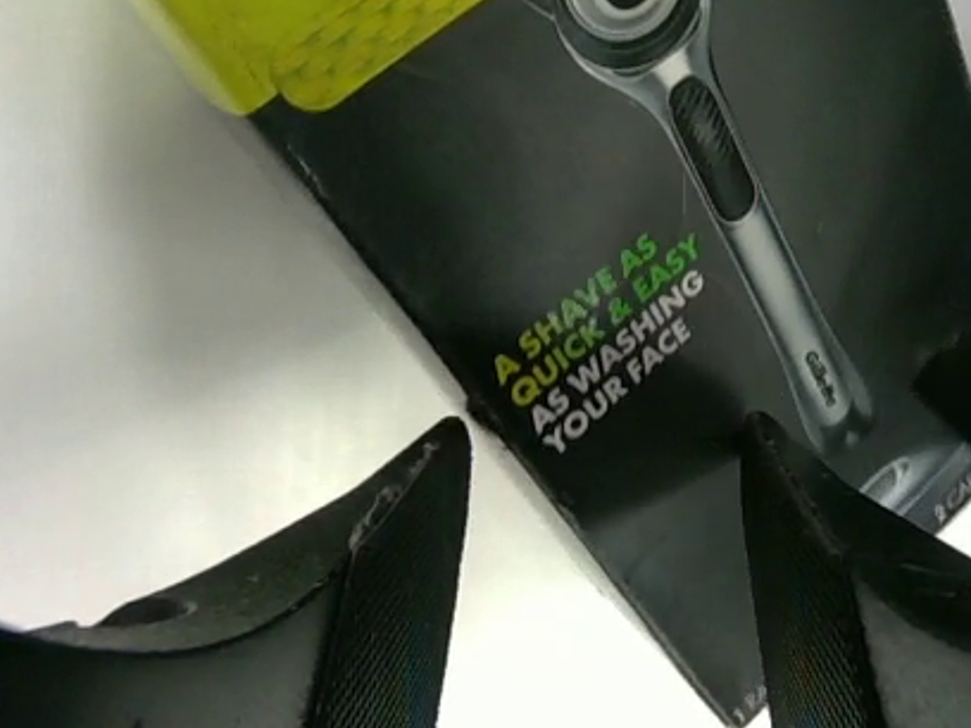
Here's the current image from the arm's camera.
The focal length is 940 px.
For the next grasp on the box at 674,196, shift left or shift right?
right
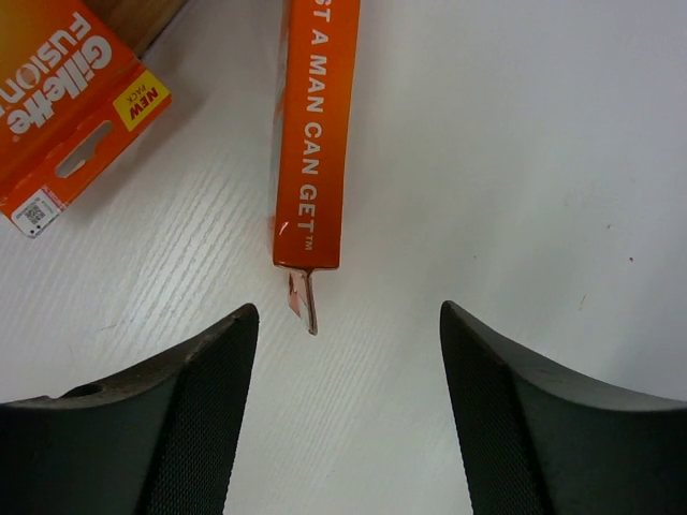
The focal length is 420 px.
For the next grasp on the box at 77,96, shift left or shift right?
left
